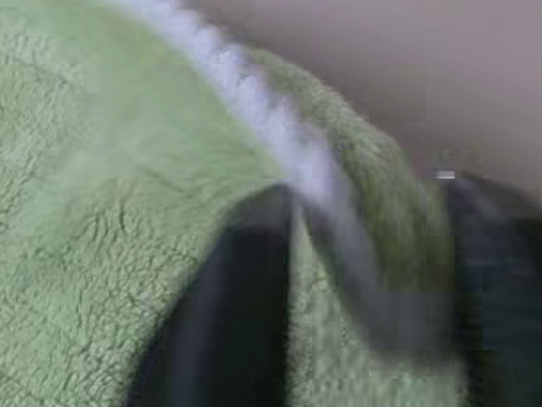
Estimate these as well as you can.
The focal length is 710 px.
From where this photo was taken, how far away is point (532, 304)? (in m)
Point (532, 304) has a depth from the camera of 0.070 m.

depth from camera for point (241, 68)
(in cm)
The depth of point (241, 68) is 12.3 cm.

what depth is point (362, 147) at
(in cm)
Point (362, 147) appears at a camera distance of 9.3 cm.

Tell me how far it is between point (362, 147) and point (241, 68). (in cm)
The 3D distance between point (362, 147) and point (241, 68) comes to 3.9 cm.

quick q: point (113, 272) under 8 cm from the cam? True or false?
false

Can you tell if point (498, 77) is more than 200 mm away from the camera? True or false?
false

